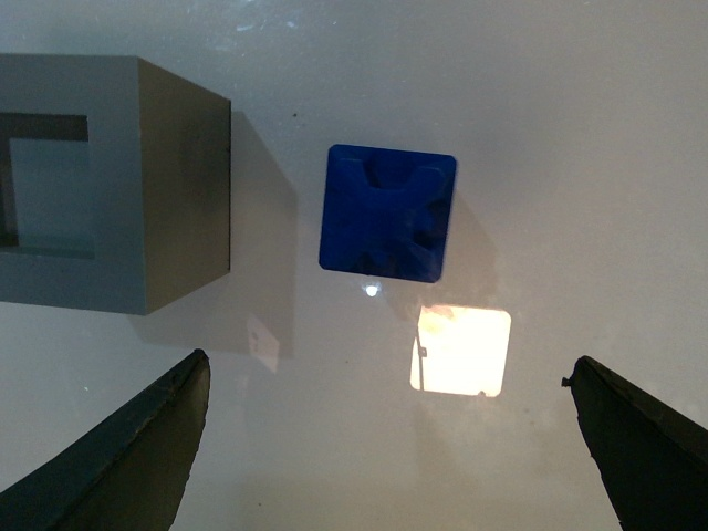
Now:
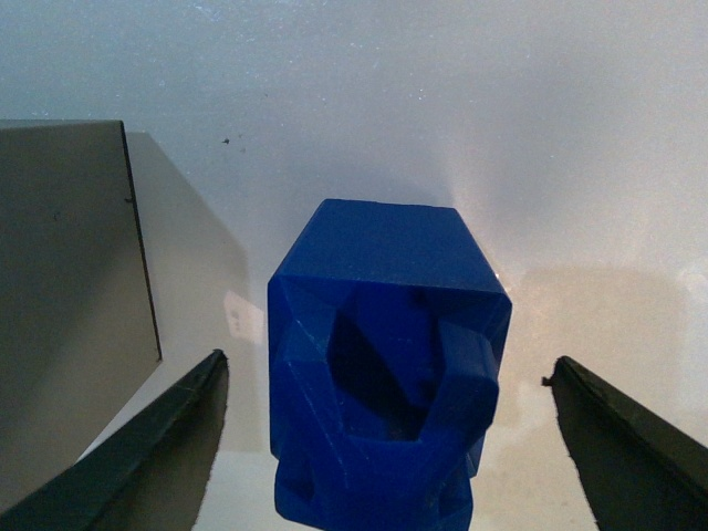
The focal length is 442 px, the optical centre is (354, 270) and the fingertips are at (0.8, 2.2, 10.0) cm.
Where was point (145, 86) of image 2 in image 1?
[246, 82]
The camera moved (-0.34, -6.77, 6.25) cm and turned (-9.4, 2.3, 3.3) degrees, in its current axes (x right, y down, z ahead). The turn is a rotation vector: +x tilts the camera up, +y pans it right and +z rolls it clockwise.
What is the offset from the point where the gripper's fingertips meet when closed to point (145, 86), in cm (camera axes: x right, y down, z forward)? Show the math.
Match in image 1: (246, 82)
Lens distortion: small
Without the rotation = (246, 82) rotated by (9.4, -2.3, -3.3) degrees = (202, -6)
Parallax in y = -6 - 86 = -92 px
Pixels from centre = -6 - 270 = -276 px
Depth = (focal length * move down - pixels from centre * move ahead) / parallax = (442 * (-6.77) - (-276) * 6.25) / (-92) = (-2992.34 - (-1725)) / (-92) = -1267.34 / (-92) = 13.8 cm
Right of the camera = (x - centre x) * depth / focal length = (145 - 354) * 13.8 / 442 = -6.5 cm
Down from the camera = (y - centre y) * depth / focal length = (86 - 270) * 13.8 / 442 = -5.7 cm
Offset = (right, down, depth) - fingertips = (-6.5, -5.7, 13.8) - (0.8, 2.2, 10.0) = (-7.3, -7.9, 3.8) cm
Between the fingers? no
